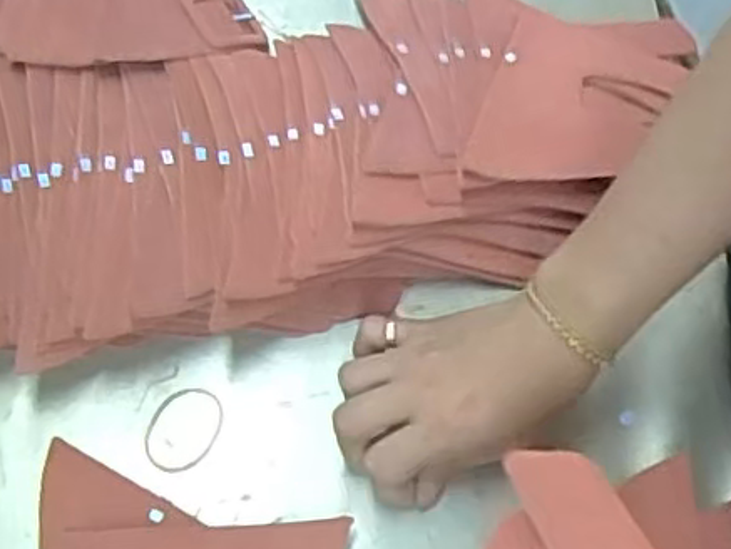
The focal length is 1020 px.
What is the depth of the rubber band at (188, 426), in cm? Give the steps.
Edges: (183, 388), (183, 474)
Physical size ≈ 4.6 cm
Apparent size = 474 − 388 = 86 px
Distance = focal length × physical size / apparent size = 1020 × 4.6 / 86 = 54.6 cm
